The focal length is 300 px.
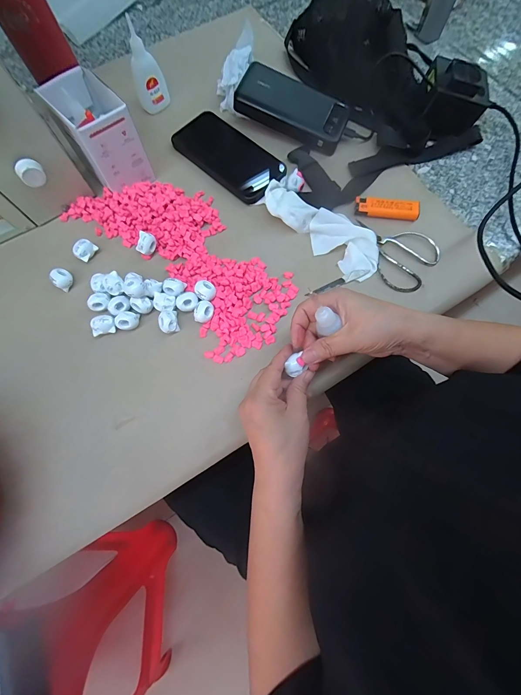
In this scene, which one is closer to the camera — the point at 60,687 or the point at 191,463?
the point at 191,463

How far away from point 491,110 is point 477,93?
0.074m

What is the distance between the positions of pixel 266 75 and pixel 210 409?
0.460 metres

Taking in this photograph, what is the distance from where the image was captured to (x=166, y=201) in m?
0.376

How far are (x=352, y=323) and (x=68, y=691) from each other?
0.797 meters

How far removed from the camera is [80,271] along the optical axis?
37.7cm

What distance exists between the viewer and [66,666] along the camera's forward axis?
540 millimetres

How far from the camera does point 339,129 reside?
41.1cm

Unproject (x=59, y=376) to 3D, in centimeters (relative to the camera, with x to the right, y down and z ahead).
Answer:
(-23.4, 3.3, 34.4)

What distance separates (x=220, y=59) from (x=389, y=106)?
0.342 m

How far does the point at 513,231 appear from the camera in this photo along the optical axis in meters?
0.386

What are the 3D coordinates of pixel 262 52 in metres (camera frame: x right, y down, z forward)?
(0.003, -0.508, 0.509)

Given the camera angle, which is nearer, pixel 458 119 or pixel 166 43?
pixel 458 119

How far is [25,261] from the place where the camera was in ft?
1.252

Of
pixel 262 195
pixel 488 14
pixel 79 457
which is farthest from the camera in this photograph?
pixel 488 14

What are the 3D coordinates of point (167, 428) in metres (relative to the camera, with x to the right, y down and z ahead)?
(-0.103, 0.090, 0.328)

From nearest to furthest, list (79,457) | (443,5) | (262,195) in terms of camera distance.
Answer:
(79,457), (262,195), (443,5)

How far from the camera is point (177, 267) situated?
14.48 inches

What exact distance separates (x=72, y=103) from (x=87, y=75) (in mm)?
38

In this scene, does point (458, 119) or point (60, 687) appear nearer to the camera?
point (458, 119)

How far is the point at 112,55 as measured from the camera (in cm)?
49.7

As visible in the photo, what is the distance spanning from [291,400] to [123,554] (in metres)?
0.825

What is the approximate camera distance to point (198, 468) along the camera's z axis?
1.027 feet
